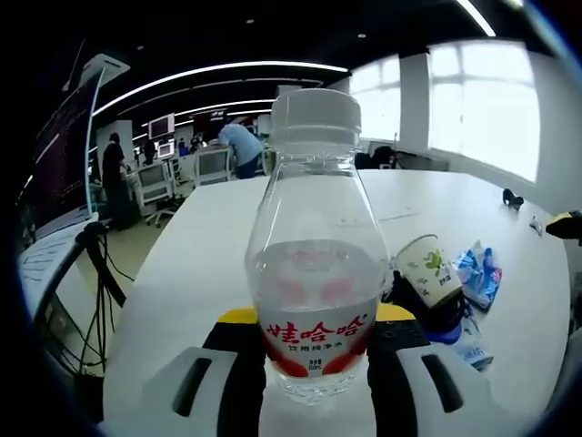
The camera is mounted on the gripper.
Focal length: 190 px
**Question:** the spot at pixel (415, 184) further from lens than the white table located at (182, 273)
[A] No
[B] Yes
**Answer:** [B] Yes

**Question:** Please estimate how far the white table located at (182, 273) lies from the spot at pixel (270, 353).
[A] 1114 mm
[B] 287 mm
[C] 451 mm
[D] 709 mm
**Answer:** [B] 287 mm

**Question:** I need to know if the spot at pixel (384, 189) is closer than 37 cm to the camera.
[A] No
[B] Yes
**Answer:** [A] No

